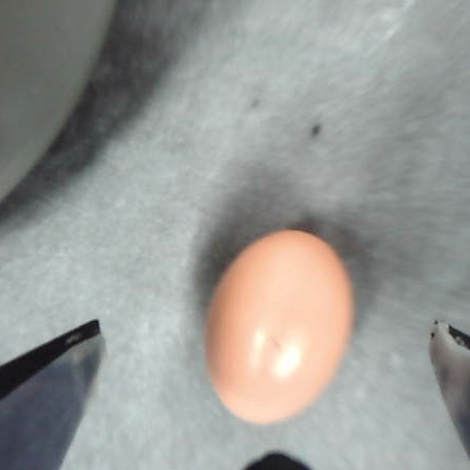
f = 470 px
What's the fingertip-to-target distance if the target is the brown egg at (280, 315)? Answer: About 7 mm.
